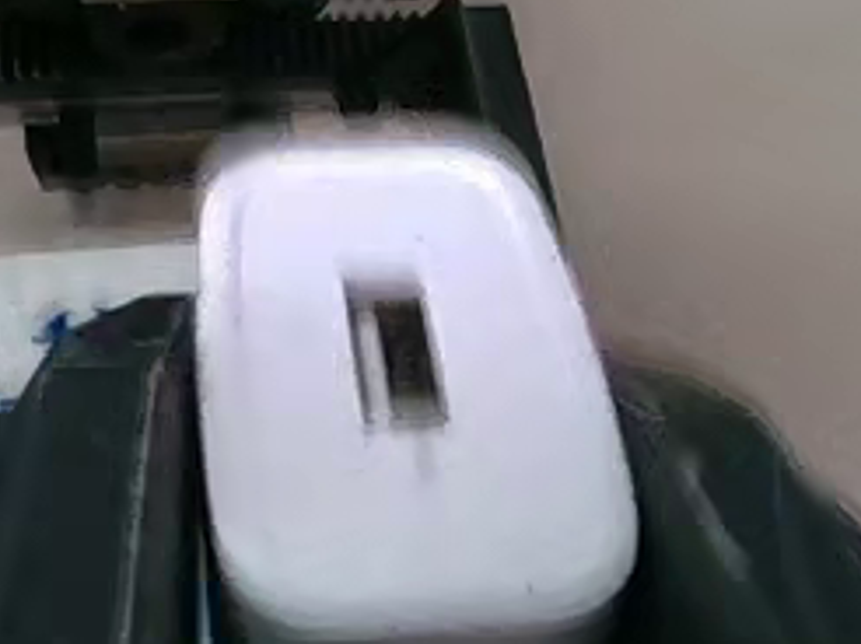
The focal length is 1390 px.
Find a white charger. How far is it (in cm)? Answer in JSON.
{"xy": [421, 498], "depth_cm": 7.4}
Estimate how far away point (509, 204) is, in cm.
9.1
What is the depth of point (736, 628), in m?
0.065
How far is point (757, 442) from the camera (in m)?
0.077
